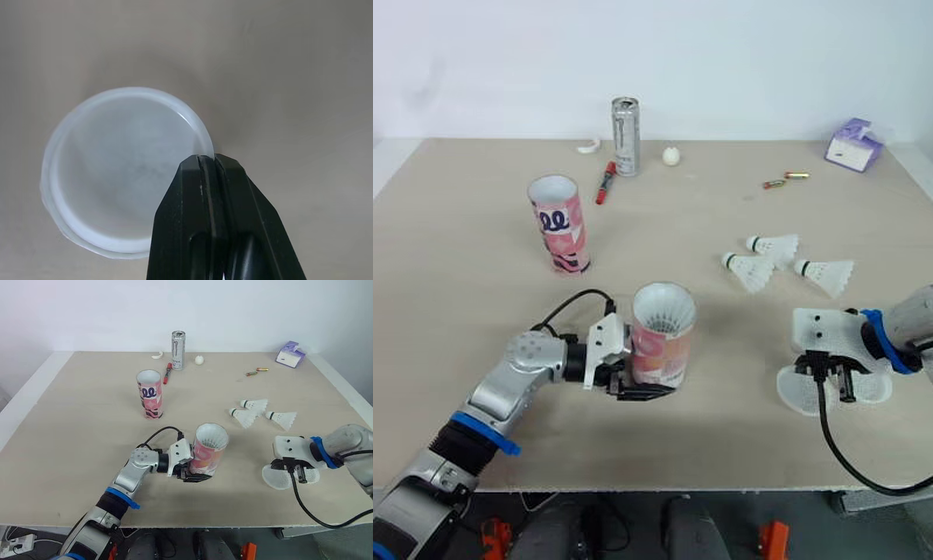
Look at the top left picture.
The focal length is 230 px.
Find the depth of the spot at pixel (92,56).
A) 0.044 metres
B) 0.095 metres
B
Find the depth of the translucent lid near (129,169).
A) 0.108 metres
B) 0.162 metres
A
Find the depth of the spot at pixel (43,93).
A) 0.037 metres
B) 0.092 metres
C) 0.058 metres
B
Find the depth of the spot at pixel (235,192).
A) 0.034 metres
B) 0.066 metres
B
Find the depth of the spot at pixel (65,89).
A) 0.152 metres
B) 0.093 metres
B
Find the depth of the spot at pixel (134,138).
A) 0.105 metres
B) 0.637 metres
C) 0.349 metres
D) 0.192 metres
A
